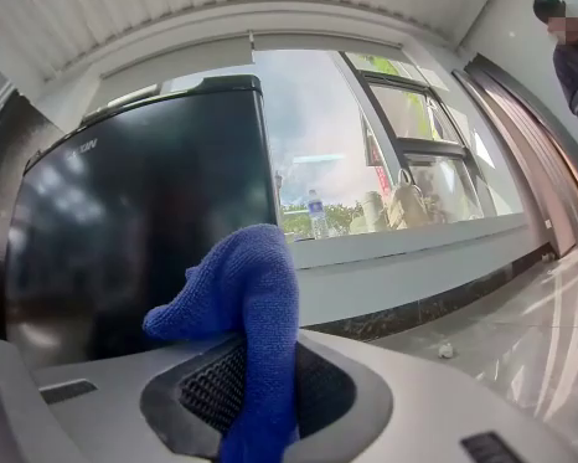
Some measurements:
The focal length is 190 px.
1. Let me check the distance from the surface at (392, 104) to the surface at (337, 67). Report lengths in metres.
0.62
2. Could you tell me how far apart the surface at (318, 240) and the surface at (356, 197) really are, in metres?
0.76
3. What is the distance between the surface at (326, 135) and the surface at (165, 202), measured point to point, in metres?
1.44
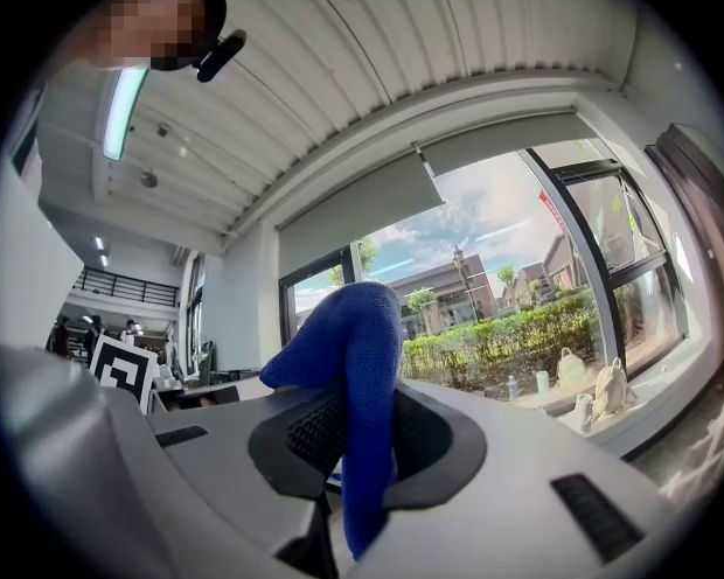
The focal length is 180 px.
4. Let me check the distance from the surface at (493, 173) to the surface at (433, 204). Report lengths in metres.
0.58
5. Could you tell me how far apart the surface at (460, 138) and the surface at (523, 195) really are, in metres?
0.70
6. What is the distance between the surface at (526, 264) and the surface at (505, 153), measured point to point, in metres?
0.86
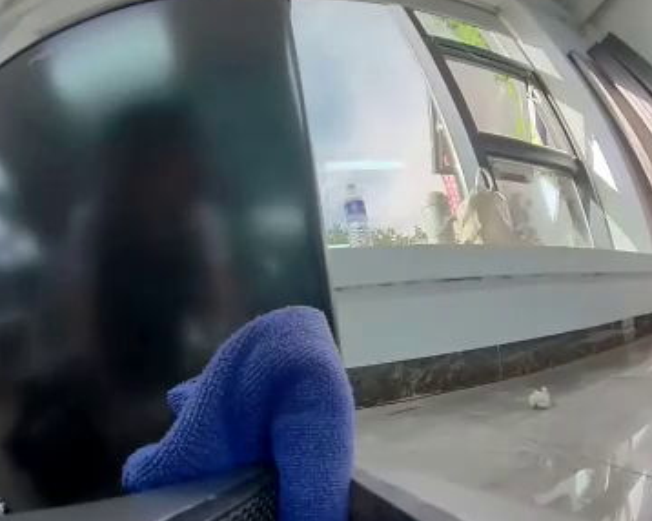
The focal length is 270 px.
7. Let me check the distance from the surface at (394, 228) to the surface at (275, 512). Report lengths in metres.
1.38
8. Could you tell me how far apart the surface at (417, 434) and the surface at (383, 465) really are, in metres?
0.12
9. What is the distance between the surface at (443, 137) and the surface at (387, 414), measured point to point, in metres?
1.59
